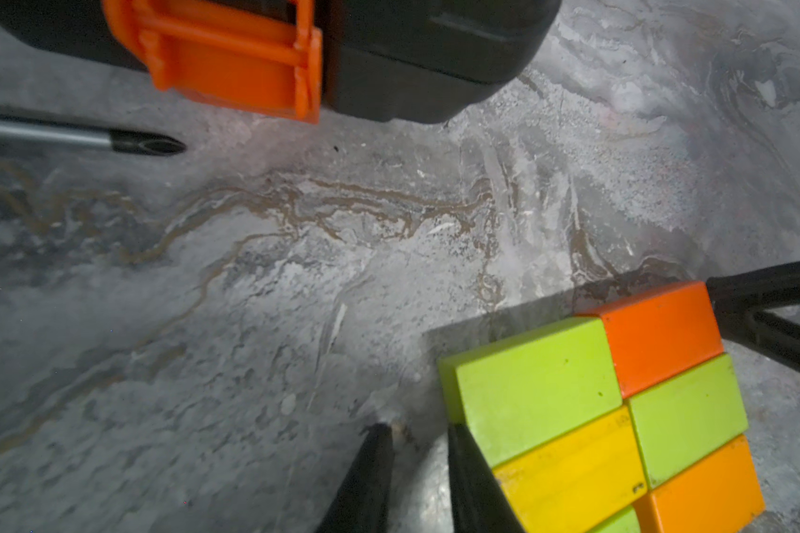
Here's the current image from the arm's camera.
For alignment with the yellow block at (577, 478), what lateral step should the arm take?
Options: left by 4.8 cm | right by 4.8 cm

right by 4.8 cm

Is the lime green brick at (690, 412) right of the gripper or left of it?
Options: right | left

right

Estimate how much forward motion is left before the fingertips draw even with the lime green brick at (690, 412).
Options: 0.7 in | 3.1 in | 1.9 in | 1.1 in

0.7 in

